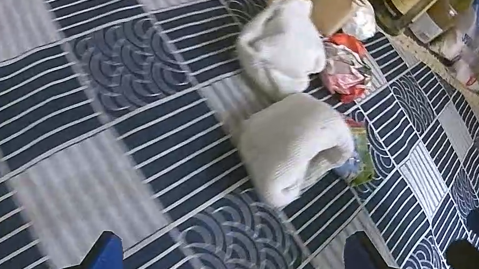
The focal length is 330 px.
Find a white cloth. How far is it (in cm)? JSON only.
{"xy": [289, 143], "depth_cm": 18.7}
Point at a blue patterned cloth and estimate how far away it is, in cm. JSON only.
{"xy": [80, 98], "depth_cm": 20.0}
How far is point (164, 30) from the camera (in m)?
0.246
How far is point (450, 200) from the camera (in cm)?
34.3
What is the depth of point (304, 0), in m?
0.250
